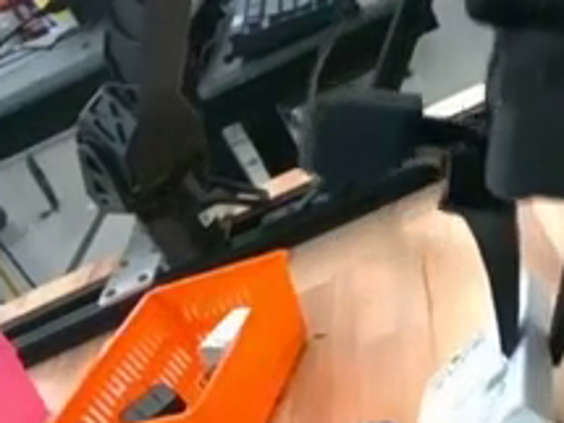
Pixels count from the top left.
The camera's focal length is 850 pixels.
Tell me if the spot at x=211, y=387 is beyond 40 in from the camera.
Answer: No.
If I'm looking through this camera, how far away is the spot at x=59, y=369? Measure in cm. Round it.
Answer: Looks like 71 cm.
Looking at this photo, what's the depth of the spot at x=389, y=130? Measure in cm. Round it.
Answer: 31 cm.
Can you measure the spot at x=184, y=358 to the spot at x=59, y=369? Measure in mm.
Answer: Around 172 mm, point to point.
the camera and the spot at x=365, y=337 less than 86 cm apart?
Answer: Yes.
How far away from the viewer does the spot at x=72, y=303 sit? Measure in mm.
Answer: 773 mm.
